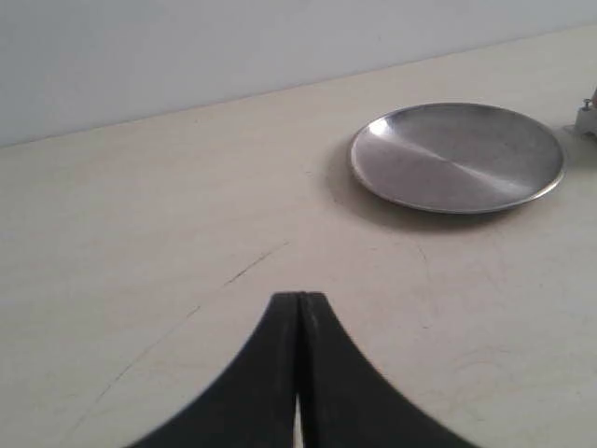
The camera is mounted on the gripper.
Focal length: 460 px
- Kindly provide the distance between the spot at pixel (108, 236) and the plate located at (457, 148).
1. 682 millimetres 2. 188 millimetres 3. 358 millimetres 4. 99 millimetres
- 3. 358 millimetres
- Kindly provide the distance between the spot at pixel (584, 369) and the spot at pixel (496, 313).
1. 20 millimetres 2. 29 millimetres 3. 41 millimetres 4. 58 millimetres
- 4. 58 millimetres
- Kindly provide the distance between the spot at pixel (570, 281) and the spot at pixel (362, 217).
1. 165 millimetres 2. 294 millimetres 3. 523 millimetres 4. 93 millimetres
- 1. 165 millimetres
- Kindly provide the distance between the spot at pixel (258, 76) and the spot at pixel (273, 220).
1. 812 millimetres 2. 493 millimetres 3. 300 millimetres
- 3. 300 millimetres
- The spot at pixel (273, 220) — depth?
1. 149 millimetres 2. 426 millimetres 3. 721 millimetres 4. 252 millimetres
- 2. 426 millimetres
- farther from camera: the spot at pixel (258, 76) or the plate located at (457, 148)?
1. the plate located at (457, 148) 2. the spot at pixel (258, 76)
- 2. the spot at pixel (258, 76)
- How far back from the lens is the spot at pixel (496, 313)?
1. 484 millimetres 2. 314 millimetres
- 2. 314 millimetres
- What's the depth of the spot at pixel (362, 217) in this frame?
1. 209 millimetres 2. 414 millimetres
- 2. 414 millimetres
